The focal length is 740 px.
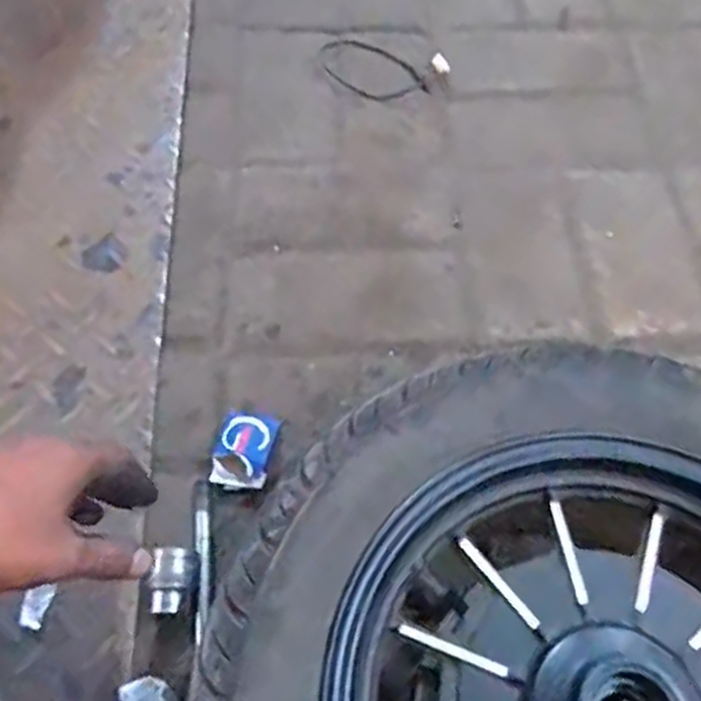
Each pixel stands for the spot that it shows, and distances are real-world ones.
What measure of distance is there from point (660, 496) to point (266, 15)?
0.677 m

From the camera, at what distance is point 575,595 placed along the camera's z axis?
0.447 m

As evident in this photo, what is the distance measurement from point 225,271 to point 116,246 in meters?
0.100

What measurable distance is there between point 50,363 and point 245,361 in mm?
155

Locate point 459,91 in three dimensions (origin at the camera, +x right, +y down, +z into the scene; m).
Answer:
(0.116, -0.275, 0.783)

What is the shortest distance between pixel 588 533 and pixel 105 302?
1.385 ft

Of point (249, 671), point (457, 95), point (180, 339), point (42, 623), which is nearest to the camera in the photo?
point (249, 671)

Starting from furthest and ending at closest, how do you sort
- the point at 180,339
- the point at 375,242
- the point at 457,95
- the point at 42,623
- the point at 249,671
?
the point at 457,95 > the point at 375,242 > the point at 180,339 > the point at 42,623 > the point at 249,671

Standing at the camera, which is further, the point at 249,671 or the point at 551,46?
the point at 551,46

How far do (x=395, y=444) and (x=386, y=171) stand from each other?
366 mm

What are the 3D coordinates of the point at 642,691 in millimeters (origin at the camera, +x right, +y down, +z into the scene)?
(161, 188, 408)

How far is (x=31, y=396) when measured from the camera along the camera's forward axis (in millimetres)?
580

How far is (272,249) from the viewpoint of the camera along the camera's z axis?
0.672m

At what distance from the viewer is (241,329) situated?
0.624 metres

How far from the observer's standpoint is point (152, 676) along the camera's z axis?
0.481m

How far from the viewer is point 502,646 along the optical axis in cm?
44.0

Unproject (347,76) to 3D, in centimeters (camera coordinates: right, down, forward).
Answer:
(-0.4, -30.0, 80.8)

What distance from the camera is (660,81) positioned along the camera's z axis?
0.782m

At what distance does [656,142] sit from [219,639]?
63.4cm

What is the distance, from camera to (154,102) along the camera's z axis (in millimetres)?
752

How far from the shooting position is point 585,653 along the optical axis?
0.424m

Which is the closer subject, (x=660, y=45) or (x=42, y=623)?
(x=42, y=623)

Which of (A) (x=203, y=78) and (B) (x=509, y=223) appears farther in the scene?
(A) (x=203, y=78)
